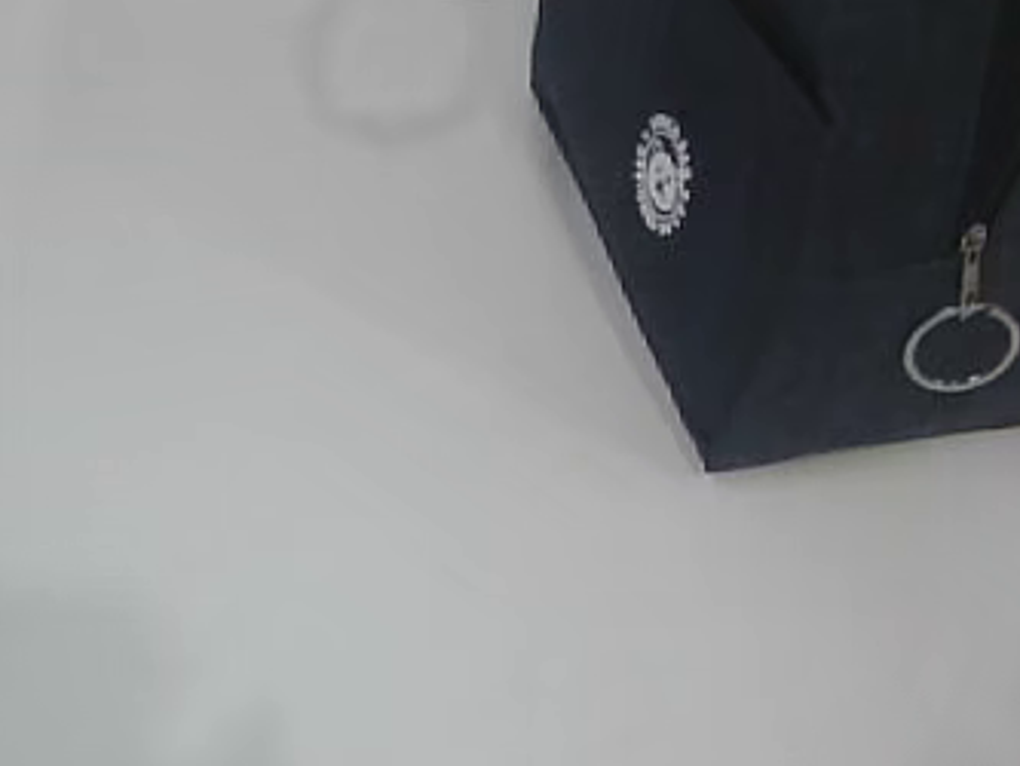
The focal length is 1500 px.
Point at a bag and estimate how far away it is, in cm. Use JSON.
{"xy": [853, 96], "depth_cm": 35.1}
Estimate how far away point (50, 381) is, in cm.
49.5
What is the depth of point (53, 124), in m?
0.582
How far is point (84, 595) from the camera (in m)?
0.440
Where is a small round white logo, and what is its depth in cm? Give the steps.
Position in the image: (663, 170)
Edge pixels: (663, 114), (663, 234)
Apparent span = 234 - 114 = 120 px
Actual span ~ 3.4 cm
Distance from the camera = focal length * actual span / apparent span = 1500 * 3.4 / 120 = 42.5 cm
